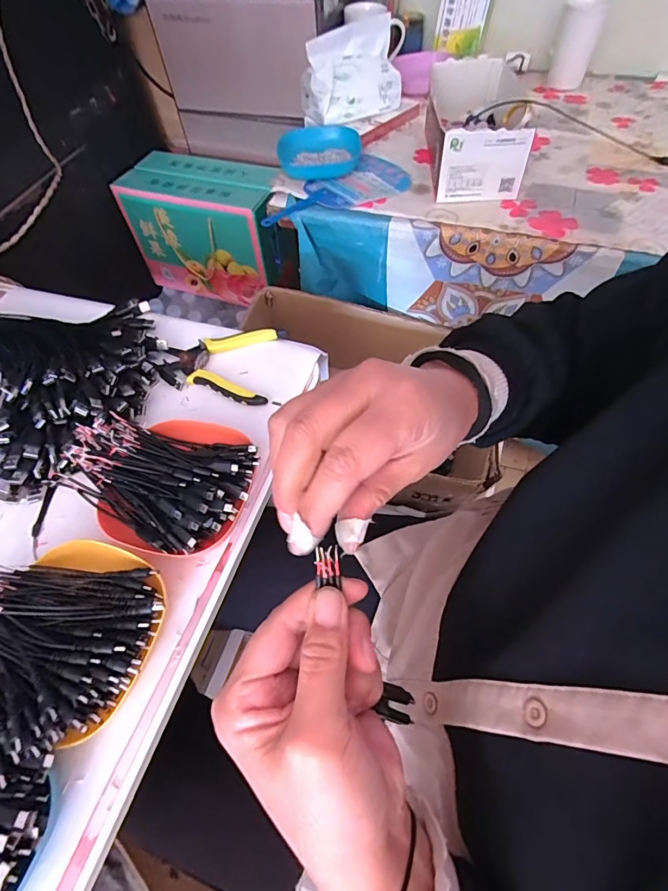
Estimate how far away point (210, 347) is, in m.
0.518
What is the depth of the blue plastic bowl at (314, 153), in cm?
72.2
